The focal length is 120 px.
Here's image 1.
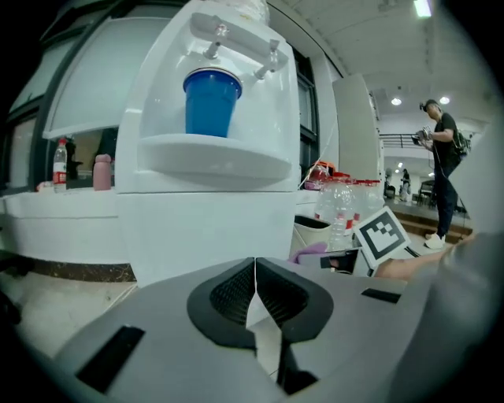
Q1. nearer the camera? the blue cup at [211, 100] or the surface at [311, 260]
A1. the blue cup at [211, 100]

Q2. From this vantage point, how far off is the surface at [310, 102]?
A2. 121.3 cm

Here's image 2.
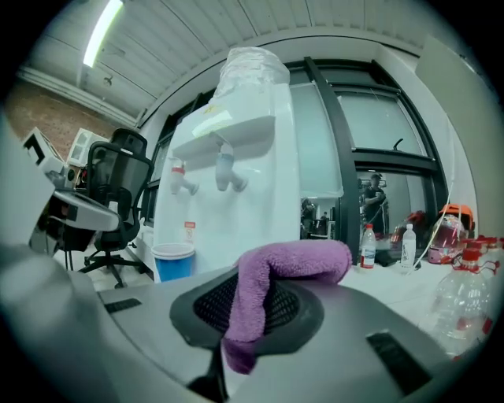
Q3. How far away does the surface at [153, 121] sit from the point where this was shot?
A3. 153.2 cm

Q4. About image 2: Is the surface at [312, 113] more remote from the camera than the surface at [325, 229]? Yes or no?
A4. yes

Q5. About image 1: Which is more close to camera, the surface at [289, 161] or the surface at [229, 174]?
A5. the surface at [229, 174]

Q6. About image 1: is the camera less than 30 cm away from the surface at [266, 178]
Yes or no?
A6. yes

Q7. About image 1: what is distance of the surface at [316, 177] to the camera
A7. 106.6 cm

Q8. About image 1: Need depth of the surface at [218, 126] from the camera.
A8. 11.1 cm

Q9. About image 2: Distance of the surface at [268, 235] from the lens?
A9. 15.0 cm

